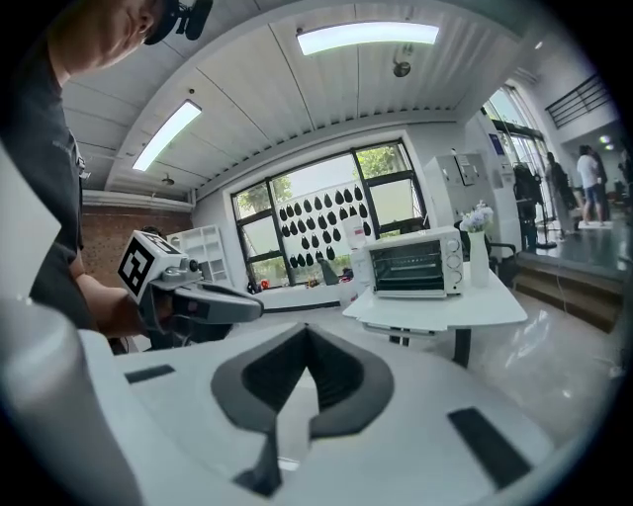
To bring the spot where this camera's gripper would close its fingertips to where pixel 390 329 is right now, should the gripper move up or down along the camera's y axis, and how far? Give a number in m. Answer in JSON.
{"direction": "down", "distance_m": 0.227}

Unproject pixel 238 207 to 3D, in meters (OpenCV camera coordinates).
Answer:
(-1.531, -0.983, 2.988)

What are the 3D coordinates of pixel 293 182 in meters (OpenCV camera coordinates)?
(-0.314, -1.337, 2.684)

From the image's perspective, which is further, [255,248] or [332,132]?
[255,248]

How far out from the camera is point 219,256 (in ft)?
8.552

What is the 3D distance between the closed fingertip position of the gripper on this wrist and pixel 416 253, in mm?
660

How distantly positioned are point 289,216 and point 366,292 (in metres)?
2.251

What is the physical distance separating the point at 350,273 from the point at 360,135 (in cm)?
229.1

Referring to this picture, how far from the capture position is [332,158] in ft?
8.026

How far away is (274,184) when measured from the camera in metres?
2.764

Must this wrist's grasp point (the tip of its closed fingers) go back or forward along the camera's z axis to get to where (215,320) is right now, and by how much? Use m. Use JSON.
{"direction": "forward", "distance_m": 0.040}

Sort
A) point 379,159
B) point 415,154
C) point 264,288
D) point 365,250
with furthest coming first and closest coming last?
point 264,288 → point 379,159 → point 415,154 → point 365,250

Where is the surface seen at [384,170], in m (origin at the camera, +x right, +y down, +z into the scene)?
(1.321, -1.457, 2.301)

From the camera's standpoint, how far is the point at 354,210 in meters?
2.459

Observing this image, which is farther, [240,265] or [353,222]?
[240,265]

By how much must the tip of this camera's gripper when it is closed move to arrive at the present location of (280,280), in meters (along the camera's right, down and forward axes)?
(-0.578, 0.501, 2.813)

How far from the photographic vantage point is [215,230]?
2.582 m

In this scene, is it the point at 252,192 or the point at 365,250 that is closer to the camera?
the point at 365,250

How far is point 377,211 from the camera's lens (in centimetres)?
240.4

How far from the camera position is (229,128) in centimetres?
153.5

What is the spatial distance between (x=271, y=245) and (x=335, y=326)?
1.908m

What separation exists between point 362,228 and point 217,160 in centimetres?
265.2

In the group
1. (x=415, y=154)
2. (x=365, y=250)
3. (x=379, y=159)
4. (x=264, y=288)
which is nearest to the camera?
(x=365, y=250)

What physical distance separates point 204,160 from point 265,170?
3.549ft

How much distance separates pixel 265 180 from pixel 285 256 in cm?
156.0

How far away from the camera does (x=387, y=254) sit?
0.658 metres

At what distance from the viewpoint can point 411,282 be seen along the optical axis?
614mm
